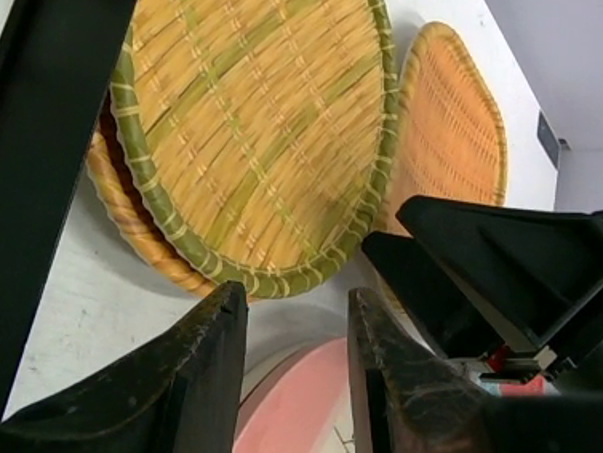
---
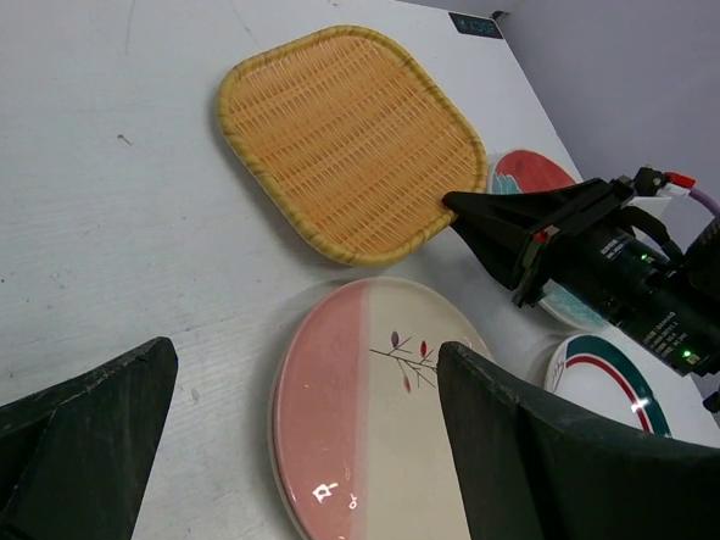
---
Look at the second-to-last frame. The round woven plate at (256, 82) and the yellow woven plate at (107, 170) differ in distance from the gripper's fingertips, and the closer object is the yellow woven plate.
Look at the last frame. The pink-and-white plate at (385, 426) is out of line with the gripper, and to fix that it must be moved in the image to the left.
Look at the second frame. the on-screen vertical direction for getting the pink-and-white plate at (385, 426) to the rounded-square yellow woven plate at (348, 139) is up
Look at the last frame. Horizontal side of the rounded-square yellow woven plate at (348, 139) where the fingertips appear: left
